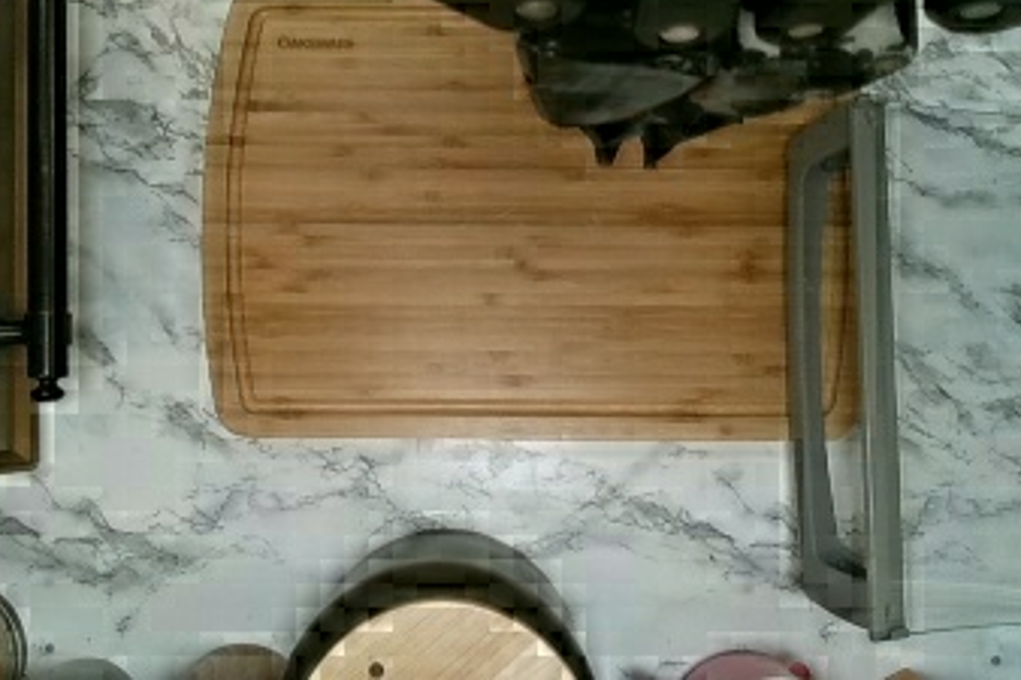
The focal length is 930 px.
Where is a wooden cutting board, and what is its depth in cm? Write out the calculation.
Pixel: (493, 213)
Endpoints: (203, 209), (783, 213)
Apparent size = √((783 − 203)² + (213 − 209)²) = 580 px
Physical size ≈ 37.0 cm
Depth = focal length × physical size / apparent size = 930 × 37.0 / 580 = 59.3 cm
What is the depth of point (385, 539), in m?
0.591
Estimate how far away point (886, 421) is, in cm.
52.4
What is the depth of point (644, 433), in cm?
58.1
